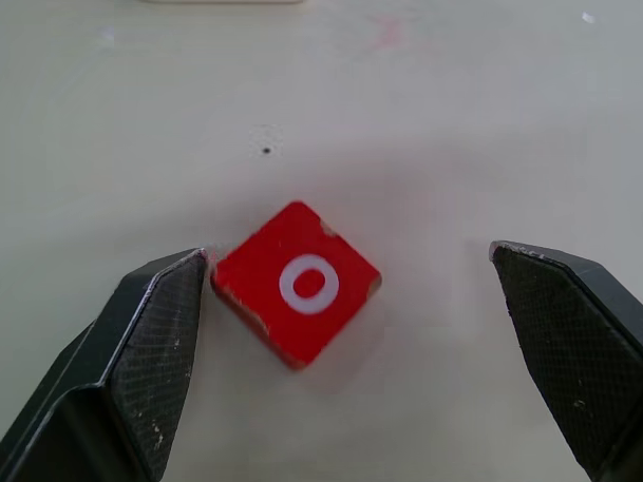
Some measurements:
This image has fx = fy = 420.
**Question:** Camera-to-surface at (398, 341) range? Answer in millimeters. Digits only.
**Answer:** 106

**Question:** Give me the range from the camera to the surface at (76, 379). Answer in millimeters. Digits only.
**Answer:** 56

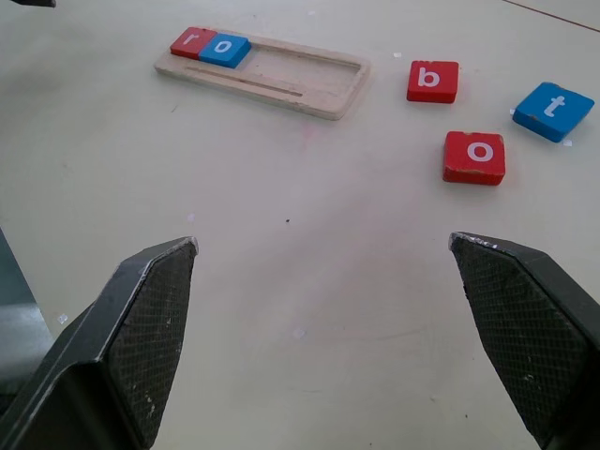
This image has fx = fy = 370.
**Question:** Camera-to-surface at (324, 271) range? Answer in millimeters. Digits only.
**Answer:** 190

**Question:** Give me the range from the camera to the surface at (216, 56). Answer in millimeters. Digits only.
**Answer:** 296

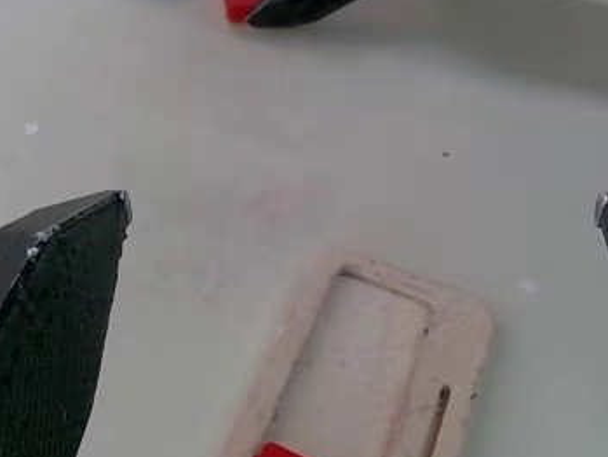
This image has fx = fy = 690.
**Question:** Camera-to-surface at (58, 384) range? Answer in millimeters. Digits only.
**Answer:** 78

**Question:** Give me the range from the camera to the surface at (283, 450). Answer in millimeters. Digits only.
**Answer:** 182

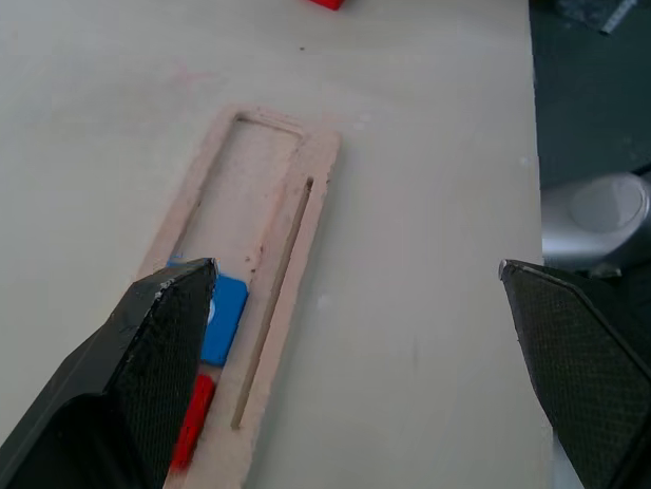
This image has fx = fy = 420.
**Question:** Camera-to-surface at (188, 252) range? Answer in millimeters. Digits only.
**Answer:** 162

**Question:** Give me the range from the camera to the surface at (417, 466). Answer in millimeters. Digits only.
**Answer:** 142

